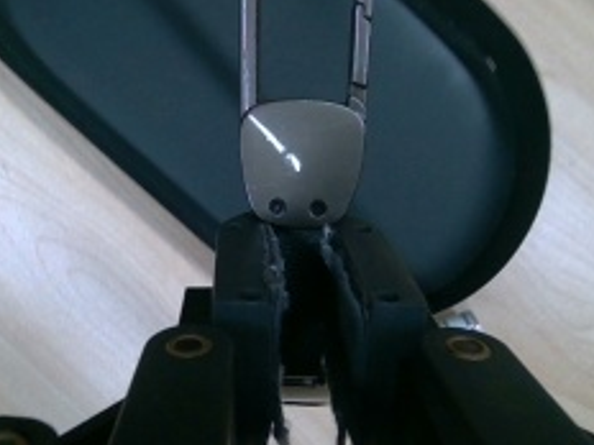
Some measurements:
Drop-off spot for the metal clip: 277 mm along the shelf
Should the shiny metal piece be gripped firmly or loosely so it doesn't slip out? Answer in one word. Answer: Firmly
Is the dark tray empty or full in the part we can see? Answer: The visible part of the tray looks empty.
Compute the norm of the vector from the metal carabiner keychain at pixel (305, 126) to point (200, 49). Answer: Somewhere around 0.183 m.
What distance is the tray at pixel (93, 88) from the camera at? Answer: Somewhere near 0.257 m.
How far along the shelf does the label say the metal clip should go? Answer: The label says it should go 277 mm along the shelf.
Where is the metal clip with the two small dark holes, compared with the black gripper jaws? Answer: between the jaw tips
